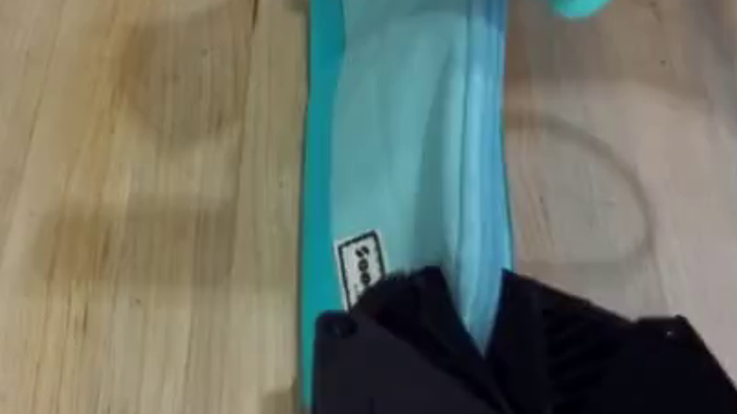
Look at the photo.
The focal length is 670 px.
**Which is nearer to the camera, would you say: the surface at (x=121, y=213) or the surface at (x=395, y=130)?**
The surface at (x=395, y=130).

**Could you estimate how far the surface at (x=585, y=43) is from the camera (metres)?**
About 0.355 m.

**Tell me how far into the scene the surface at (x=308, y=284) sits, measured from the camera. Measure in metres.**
About 0.250 m.

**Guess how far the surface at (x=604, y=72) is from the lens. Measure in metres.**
About 0.348 m.

